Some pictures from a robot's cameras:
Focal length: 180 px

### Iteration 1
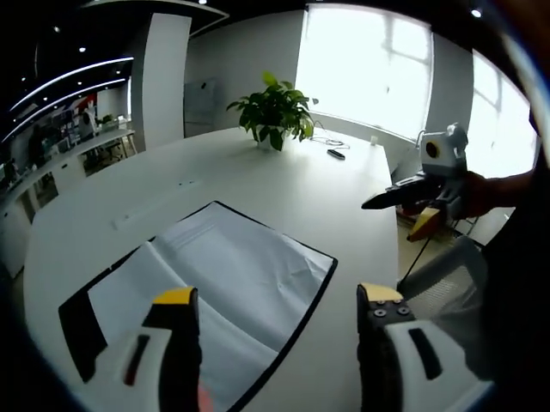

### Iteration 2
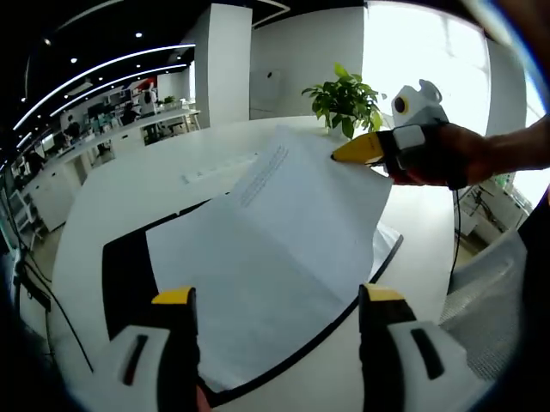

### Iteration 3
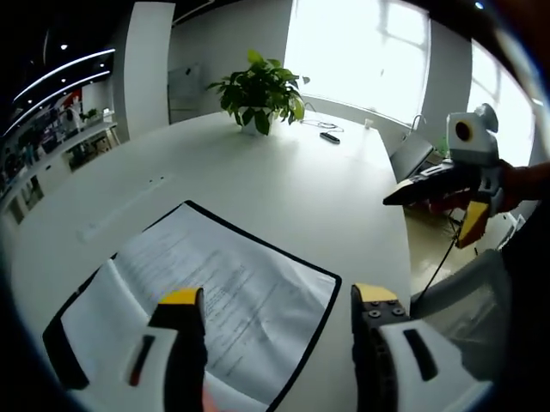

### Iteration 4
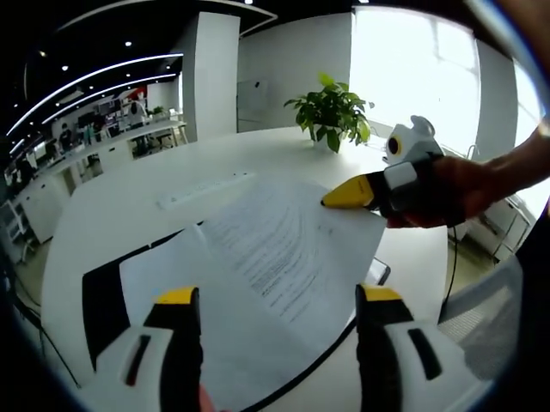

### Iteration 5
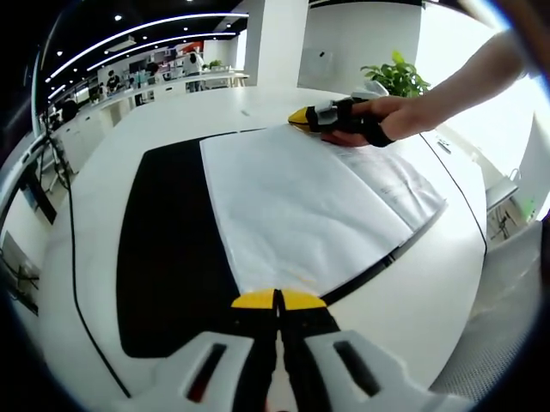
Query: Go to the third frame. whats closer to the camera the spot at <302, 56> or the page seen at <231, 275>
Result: the page seen at <231, 275>
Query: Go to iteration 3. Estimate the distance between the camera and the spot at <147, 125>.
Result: ~197.1cm
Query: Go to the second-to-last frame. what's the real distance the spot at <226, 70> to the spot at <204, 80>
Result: ~40.8cm
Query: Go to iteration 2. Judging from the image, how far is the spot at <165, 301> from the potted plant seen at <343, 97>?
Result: ~87.4cm
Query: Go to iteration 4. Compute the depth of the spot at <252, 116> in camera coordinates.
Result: ~317.1cm
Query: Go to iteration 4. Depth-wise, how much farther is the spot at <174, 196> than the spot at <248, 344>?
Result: ~26.8cm
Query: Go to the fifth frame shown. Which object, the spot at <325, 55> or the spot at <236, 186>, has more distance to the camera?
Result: the spot at <325, 55>
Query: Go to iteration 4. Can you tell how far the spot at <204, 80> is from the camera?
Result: ~200.6cm
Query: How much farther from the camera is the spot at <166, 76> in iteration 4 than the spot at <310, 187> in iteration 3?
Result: 387.8cm
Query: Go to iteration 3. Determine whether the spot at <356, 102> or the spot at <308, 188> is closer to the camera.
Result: the spot at <308, 188>
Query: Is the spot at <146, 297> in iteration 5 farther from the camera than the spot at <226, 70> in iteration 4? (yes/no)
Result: no
